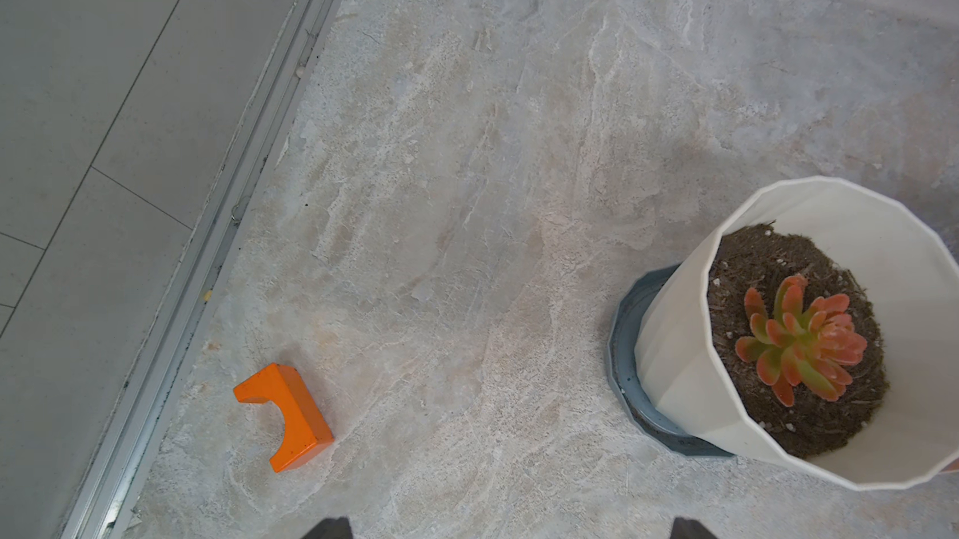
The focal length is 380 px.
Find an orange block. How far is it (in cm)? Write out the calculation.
Location: (290, 411)
Edges: (258, 372), (308, 460)
Size in pixels = √((308 - 258)² + (460 - 372)²) = 101 px
Real size ≈ 6.5 cm
Depth = focal length · real size / size in pixels = 380 · 6.5 / 101 = 24.5 cm
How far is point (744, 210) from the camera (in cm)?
18.6
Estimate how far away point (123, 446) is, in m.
0.273
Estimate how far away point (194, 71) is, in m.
0.303
